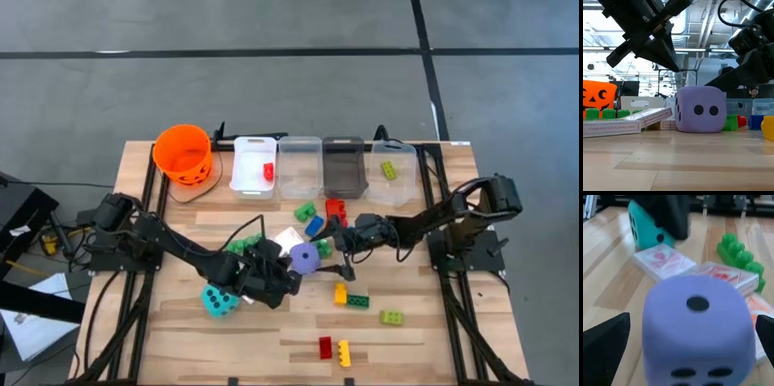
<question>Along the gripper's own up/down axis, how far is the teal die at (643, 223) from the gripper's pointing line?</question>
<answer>61 mm up.</answer>
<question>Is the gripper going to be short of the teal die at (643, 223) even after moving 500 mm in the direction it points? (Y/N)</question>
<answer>N.</answer>
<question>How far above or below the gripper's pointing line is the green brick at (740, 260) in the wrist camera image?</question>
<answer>8 mm up.</answer>
